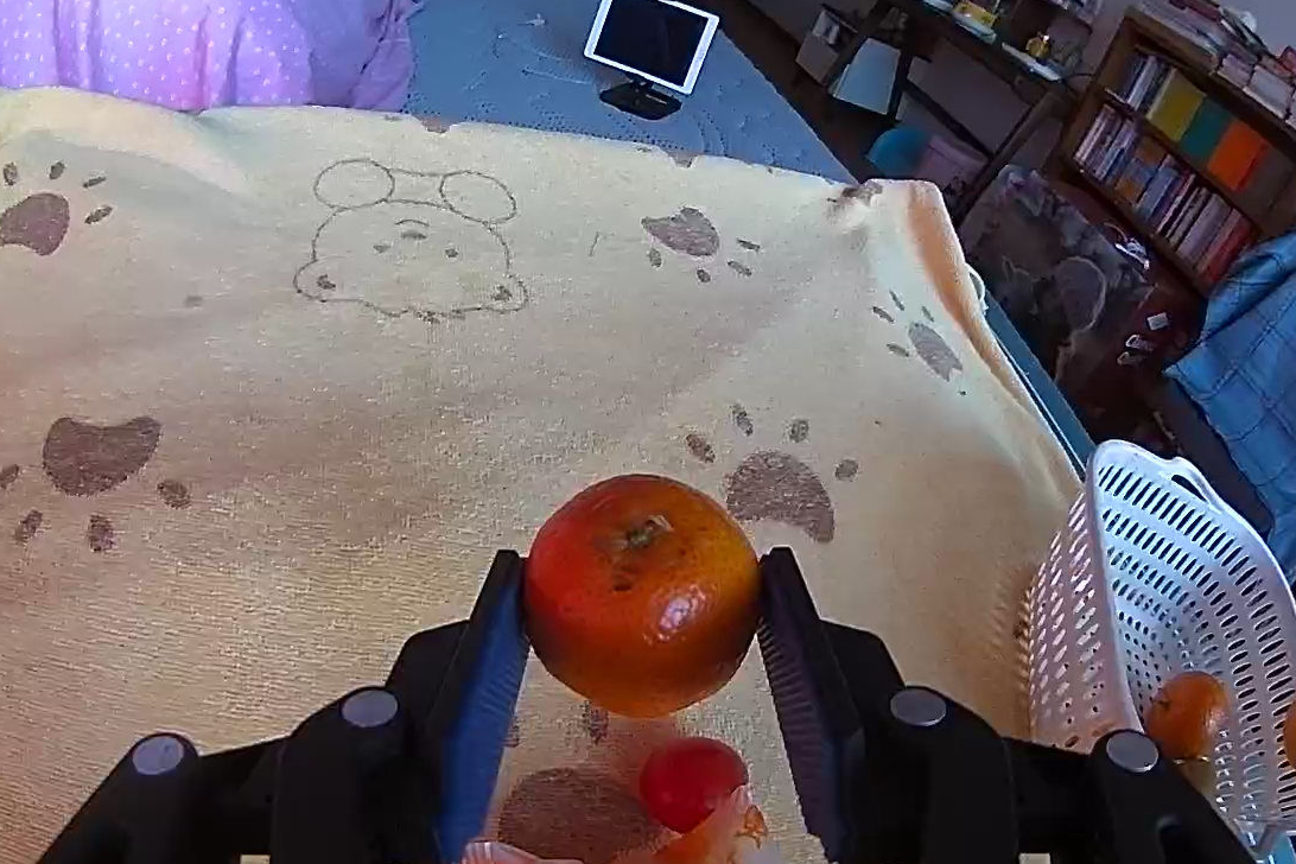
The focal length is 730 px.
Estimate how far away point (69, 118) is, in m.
0.263
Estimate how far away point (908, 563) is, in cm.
27.0
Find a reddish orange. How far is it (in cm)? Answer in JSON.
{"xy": [642, 595], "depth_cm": 10.3}
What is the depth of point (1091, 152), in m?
1.965
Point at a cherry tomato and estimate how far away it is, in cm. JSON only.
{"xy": [692, 782], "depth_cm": 16.9}
